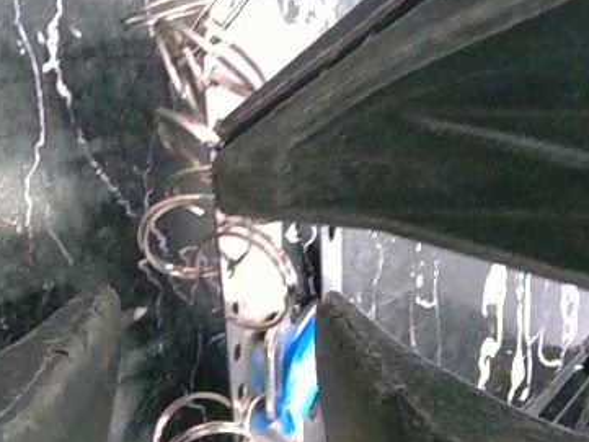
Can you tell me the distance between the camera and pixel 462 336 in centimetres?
31.0

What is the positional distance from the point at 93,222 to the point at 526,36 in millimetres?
96

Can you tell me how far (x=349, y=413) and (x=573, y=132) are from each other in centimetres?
5.2

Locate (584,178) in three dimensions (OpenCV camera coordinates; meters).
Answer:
(0.045, -0.007, 0.114)

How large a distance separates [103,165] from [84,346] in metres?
0.055

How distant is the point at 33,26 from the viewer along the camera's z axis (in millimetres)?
135

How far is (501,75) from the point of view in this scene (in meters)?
0.100

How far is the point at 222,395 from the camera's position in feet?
0.623

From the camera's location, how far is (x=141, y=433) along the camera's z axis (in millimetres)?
168

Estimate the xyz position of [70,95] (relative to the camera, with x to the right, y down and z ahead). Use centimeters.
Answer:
(-4.7, -2.6, 14.4)

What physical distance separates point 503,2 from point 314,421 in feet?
0.541

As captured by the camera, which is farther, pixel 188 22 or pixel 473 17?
pixel 188 22

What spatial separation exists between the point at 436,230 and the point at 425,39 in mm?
36

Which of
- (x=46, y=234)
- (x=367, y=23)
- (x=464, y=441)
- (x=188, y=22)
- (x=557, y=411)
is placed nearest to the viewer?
(x=464, y=441)

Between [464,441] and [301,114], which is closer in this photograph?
[464,441]

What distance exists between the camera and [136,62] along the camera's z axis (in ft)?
0.514

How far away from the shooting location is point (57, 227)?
0.144m

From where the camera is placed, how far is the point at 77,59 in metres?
0.144

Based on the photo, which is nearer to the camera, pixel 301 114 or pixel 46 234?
pixel 301 114

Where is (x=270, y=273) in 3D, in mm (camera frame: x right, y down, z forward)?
(-7, 13, 181)

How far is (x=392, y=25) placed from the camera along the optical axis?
3.92 inches

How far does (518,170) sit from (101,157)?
86 mm

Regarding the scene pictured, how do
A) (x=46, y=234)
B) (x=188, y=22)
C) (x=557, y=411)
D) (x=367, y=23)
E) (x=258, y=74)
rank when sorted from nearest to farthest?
(x=367, y=23), (x=46, y=234), (x=188, y=22), (x=258, y=74), (x=557, y=411)
